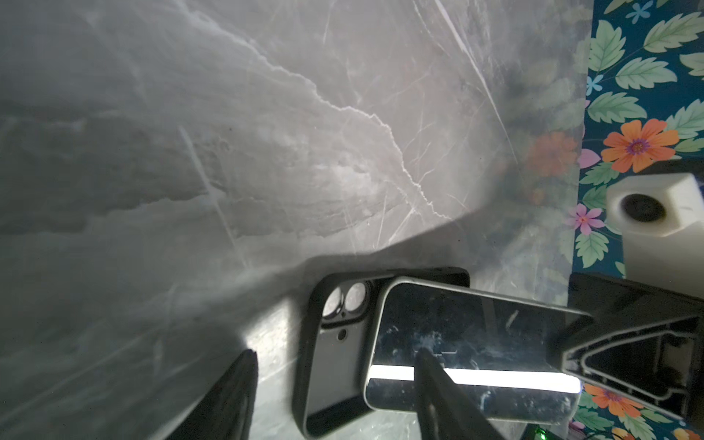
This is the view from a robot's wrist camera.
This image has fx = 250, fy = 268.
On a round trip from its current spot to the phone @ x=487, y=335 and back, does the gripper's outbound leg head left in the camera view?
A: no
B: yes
A

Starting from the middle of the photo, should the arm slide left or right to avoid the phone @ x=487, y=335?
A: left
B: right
A

